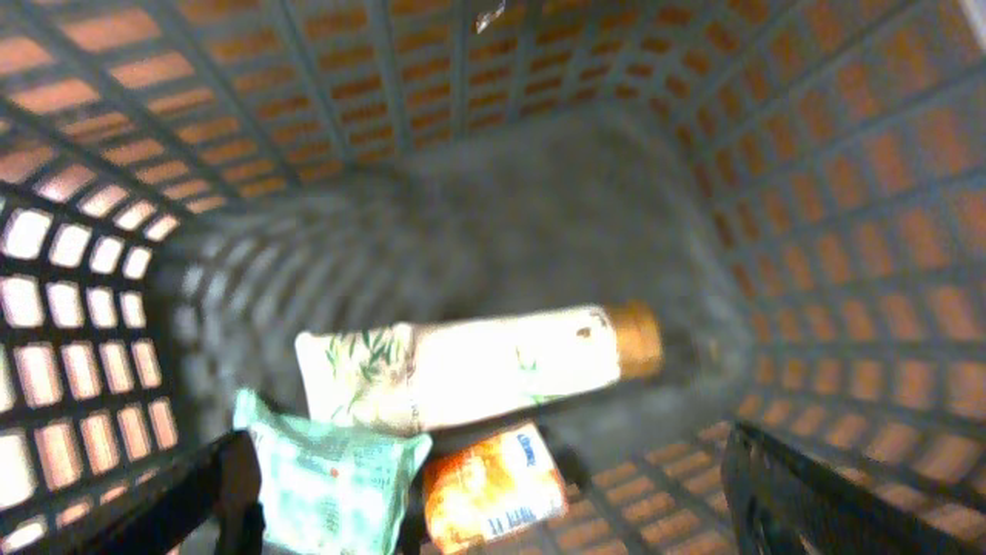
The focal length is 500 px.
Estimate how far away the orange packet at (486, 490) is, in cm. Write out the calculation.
Real size ≈ 7.6 cm
Endpoints: (426, 514), (555, 464)
Size in pixels = √((555 - 426)² + (514 - 464)²) = 138 px
Depth = focal length · real size / size in pixels = 500 · 7.6 / 138 = 27.5 cm
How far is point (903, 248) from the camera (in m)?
0.221
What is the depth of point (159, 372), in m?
0.291
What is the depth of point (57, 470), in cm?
21.1
